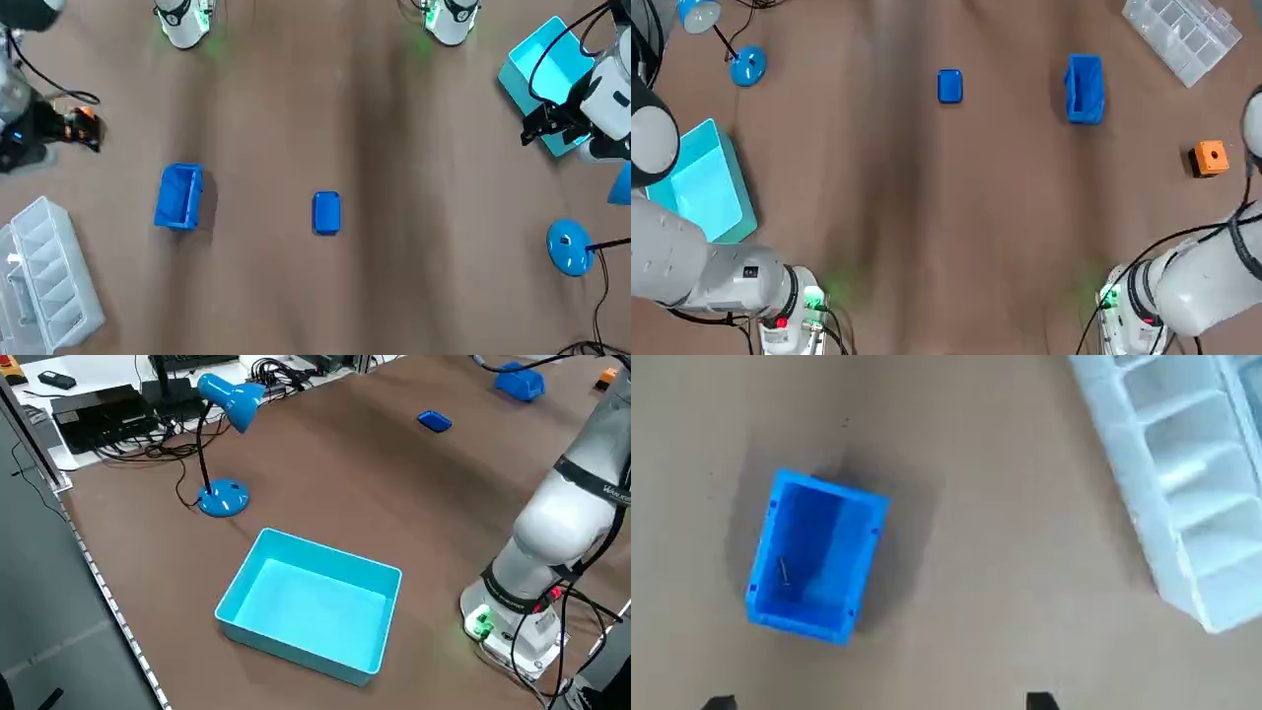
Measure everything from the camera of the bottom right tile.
The blue storage box at pixel (815, 558) is approximately eleven centimetres in width.
